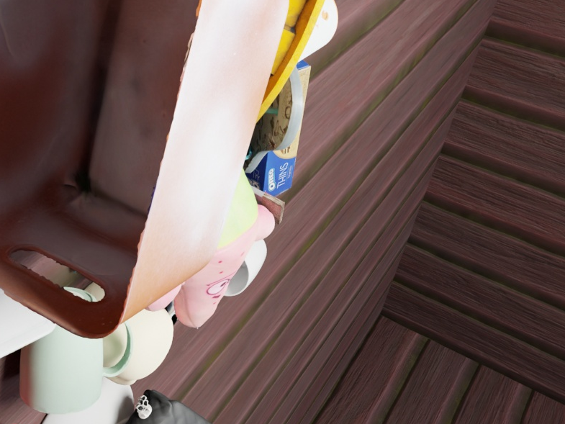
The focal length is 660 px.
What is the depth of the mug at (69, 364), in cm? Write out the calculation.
Edge pixels: (20, 360), (129, 360)
Actual size ≈ 10.8 cm
Size in pixels = 129 - 20 = 109 px
Distance = focal length × actual size / size in pixels = 660 × 10.8 / 109 = 65.4 cm
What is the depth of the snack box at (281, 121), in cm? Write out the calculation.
Edge pixels: (299, 62), (276, 196)
Actual size ≈ 18.3 cm
Size in pixels = √((299 - 276)² + (196 - 62)²) = 136 px
Distance = focal length × actual size / size in pixels = 660 × 18.3 / 136 = 88.8 cm
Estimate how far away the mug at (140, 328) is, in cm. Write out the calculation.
Edge pixels: (93, 282), (132, 384)
Actual size ≈ 12.2 cm
Size in pixels = √((132 - 93)² + (384 - 282)²) = 109 px
Distance = focal length × actual size / size in pixels = 660 × 12.2 / 109 = 73.9 cm
